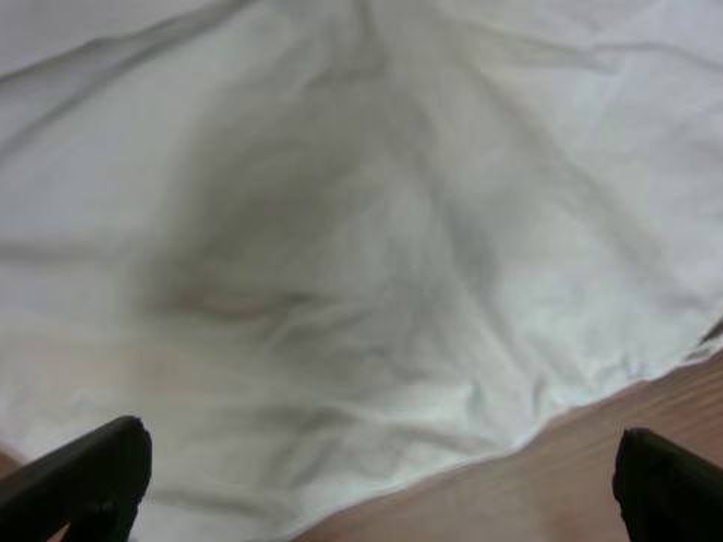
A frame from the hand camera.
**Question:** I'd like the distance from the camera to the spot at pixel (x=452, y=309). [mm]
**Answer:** 261 mm

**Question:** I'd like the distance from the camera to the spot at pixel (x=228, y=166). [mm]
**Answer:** 232 mm

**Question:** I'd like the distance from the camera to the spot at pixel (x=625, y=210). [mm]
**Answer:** 242 mm

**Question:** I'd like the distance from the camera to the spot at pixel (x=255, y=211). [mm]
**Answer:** 240 mm

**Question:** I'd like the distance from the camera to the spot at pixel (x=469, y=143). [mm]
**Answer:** 230 mm

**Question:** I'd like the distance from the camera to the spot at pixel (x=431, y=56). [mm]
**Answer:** 216 mm

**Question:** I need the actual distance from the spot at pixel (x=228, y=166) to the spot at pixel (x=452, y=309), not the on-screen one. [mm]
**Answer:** 134 mm

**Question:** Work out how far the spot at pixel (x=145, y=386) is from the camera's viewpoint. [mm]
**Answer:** 275 mm

